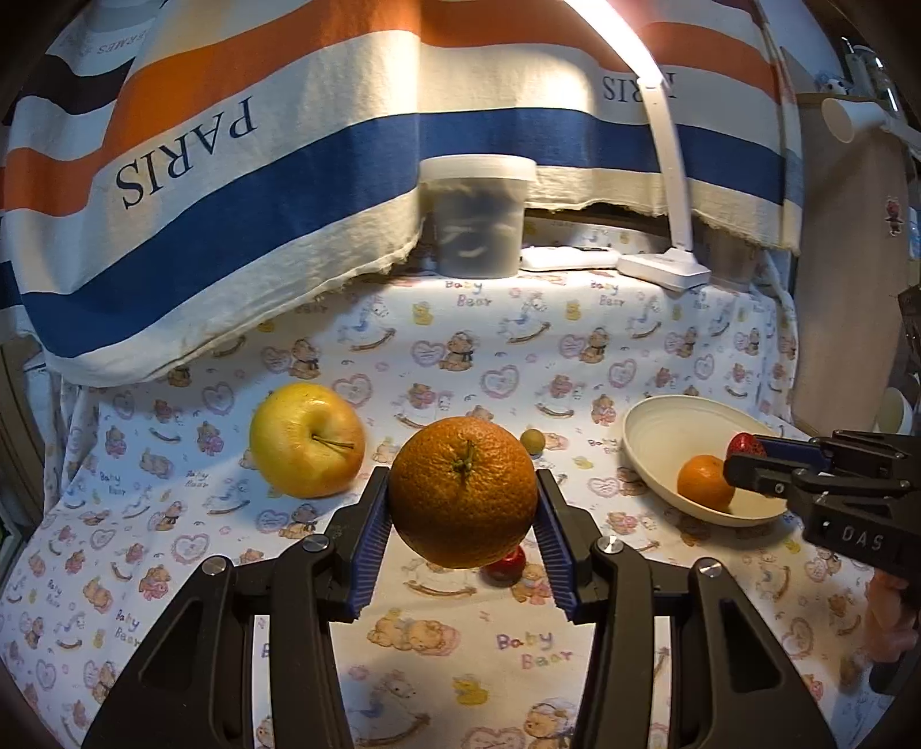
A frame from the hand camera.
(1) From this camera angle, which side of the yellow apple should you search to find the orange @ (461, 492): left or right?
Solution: Right
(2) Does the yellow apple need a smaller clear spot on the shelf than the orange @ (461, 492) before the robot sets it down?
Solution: No
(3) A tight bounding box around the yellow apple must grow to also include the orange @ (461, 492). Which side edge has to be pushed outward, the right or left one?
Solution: Right
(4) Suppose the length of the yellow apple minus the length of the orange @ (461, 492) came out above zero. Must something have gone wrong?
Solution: No
